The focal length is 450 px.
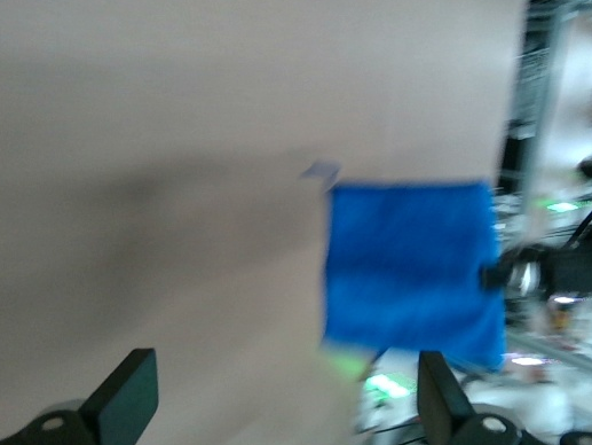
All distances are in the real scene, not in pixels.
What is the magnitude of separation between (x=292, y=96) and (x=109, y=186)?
0.281 m

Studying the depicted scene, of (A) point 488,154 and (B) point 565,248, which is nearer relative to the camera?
(B) point 565,248

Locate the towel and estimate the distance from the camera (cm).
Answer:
(412, 268), 37.0 cm

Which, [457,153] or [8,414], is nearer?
[8,414]

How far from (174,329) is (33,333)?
16.3 centimetres

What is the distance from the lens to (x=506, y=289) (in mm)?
360

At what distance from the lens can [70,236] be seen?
0.424 meters

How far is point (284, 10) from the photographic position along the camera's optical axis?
1.827 feet

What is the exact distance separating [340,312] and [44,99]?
1.008 feet

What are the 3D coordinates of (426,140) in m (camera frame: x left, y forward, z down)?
(-0.292, 0.973, -0.183)

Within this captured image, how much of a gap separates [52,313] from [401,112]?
0.678 m

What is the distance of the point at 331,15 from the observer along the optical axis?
2.057 feet

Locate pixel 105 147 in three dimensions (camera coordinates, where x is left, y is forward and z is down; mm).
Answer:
(181, 428, -72)

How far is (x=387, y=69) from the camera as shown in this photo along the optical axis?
778 millimetres

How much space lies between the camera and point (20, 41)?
0.353m

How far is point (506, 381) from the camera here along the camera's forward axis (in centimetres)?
97.7

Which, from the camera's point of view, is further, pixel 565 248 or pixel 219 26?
pixel 219 26

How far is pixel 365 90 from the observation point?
74.2 cm
